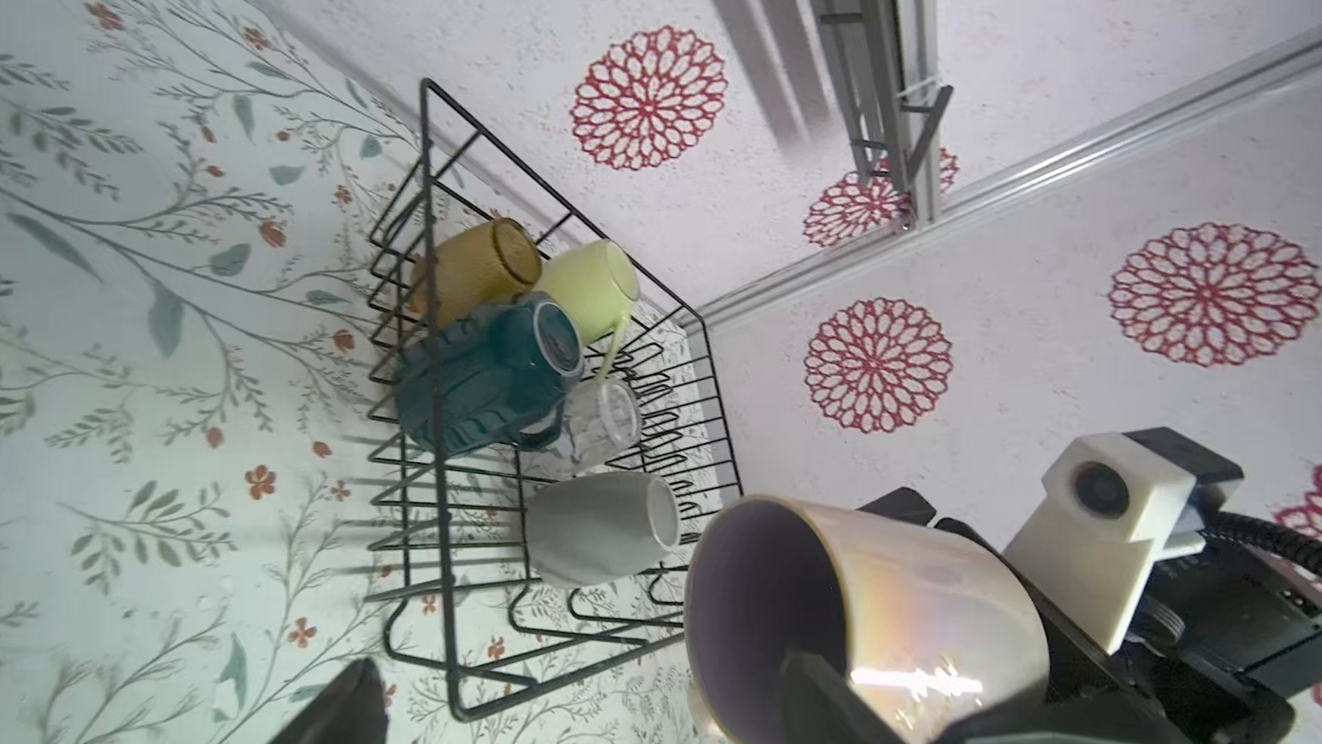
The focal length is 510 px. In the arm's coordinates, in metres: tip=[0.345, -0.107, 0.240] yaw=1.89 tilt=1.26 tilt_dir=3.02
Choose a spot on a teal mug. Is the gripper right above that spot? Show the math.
Teal mug: pixel (481, 384)
Going straight down, the gripper lands at: (153, 718)
Gap right in the image ~ 0.069 m
Gap up in the image ~ 0.154 m
Image right, in the arm's axes = (cos(yaw), sin(yaw)) = (cos(1.89), sin(1.89)) = (-0.314, 0.949)
Image up, in the arm's axes = (-sin(yaw), cos(yaw)) = (-0.949, -0.314)
Move = gap right * image right + gap up * image up = 0.069 * (-0.314, 0.949) + 0.154 * (-0.949, -0.314) = (-0.168, 0.017) m
New position = tip + move = (0.345, -0.107) + (-0.168, 0.017) = (0.177, -0.090) m
Length of the move = sqrt((-0.168)**2 + 0.017**2) = 0.169 m
Lined up (within 0.02 m)? 0.169 >= 0.02, so no
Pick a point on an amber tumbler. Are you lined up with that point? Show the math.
Amber tumbler: pixel (471, 267)
Going straight down, the gripper lands at: (153, 718)
Gap right in the image ~ 0.060 m
Gap up in the image ~ 0.246 m
Image right, in the arm's axes = (cos(yaw), sin(yaw)) = (cos(1.89), sin(1.89)) = (-0.314, 0.949)
Image up, in the arm's axes = (-sin(yaw), cos(yaw)) = (-0.949, -0.314)
Move = gap right * image right + gap up * image up = 0.060 * (-0.314, 0.949) + 0.246 * (-0.949, -0.314) = (-0.252, -0.020) m
New position = tip + move = (0.345, -0.107) + (-0.252, -0.020) = (0.093, -0.127) m
Length of the move = sqrt((-0.252)**2 + (-0.020)**2) = 0.253 m
Lined up (within 0.02 m)? 0.253 >= 0.02, so no
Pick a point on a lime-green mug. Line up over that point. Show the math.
Lime-green mug: pixel (591, 289)
Going straight down, the gripper lands at: (153, 718)
Gap right in the image ~ 0.158 m
Gap up in the image ~ 0.286 m
Image right, in the arm's axes = (cos(yaw), sin(yaw)) = (cos(1.89), sin(1.89)) = (-0.314, 0.949)
Image up, in the arm's axes = (-sin(yaw), cos(yaw)) = (-0.949, -0.314)
Move = gap right * image right + gap up * image up = 0.158 * (-0.314, 0.949) + 0.286 * (-0.949, -0.314) = (-0.321, 0.060) m
New position = tip + move = (0.345, -0.107) + (-0.321, 0.060) = (0.024, -0.047) m
Length of the move = sqrt((-0.321)**2 + 0.060**2) = 0.327 m
Lined up before moving (within 0.02 m)? 0.327 >= 0.02, so no
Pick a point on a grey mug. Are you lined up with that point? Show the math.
Grey mug: pixel (598, 527)
Going straight down, the gripper lands at: (153, 718)
Gap right in the image ~ 0.195 m
Gap up in the image ~ 0.112 m
Image right, in the arm's axes = (cos(yaw), sin(yaw)) = (cos(1.89), sin(1.89)) = (-0.314, 0.949)
Image up, in the arm's axes = (-sin(yaw), cos(yaw)) = (-0.949, -0.314)
Move = gap right * image right + gap up * image up = 0.195 * (-0.314, 0.949) + 0.112 * (-0.949, -0.314) = (-0.168, 0.150) m
New position = tip + move = (0.345, -0.107) + (-0.168, 0.150) = (0.177, 0.043) m
Length of the move = sqrt((-0.168)**2 + 0.150**2) = 0.225 m
Lined up (within 0.02 m)? 0.225 >= 0.02, so no
